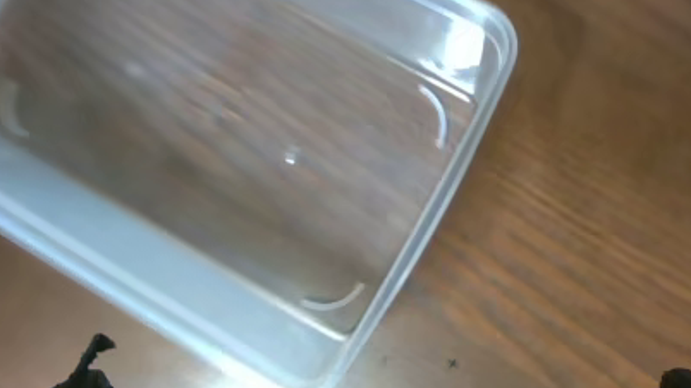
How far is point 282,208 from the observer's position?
0.340 metres

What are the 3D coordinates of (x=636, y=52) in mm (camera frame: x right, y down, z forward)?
(167, -81, 310)

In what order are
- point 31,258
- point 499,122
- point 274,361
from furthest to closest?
point 31,258
point 499,122
point 274,361

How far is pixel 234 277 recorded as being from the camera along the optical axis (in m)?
0.341

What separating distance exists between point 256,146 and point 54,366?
18.9 cm

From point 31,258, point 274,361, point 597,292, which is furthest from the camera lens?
point 31,258

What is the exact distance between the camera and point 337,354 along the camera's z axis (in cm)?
32.1

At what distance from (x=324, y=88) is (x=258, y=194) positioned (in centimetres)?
7.6

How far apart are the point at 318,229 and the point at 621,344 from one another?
0.183 m

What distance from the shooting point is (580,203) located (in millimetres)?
307

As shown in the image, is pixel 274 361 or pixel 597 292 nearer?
pixel 274 361

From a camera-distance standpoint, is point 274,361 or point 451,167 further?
point 451,167

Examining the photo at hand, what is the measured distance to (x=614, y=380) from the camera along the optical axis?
293mm

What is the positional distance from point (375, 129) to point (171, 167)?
131mm

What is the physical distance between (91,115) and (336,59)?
0.163 meters

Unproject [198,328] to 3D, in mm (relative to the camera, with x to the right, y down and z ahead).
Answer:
(-64, 60, 249)

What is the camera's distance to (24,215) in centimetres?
27.1

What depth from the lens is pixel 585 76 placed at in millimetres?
314

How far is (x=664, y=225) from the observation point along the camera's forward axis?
0.296 meters

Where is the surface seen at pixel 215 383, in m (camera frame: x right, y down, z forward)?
(-0.077, 0.114, 0.336)

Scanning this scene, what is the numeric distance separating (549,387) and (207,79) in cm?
27.5

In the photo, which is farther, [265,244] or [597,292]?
[265,244]

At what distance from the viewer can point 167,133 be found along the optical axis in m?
0.360
